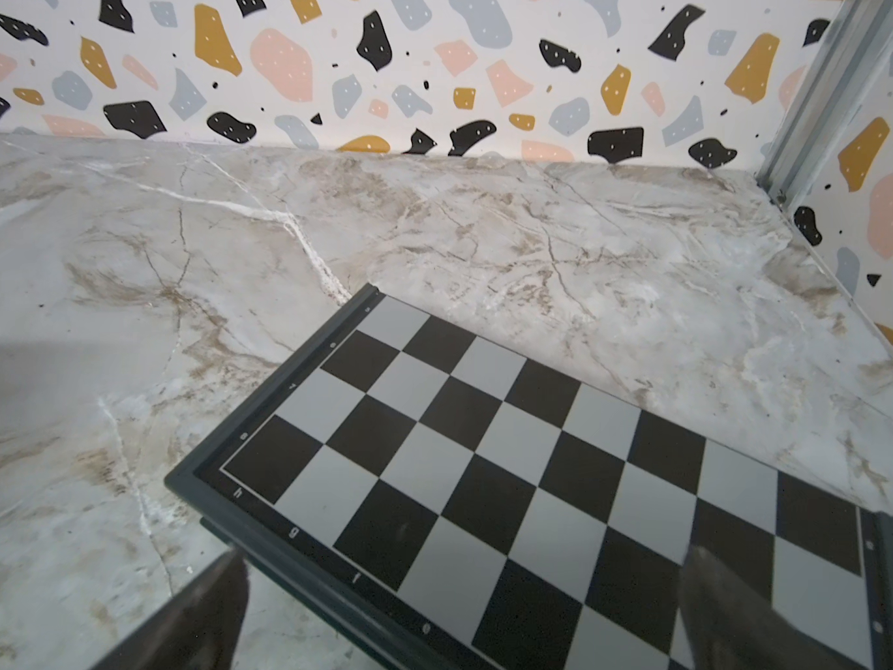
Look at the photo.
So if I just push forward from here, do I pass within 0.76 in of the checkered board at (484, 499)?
no
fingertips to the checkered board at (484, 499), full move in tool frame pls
right 0.2 in, then down 1.5 in, then forward 2.2 in
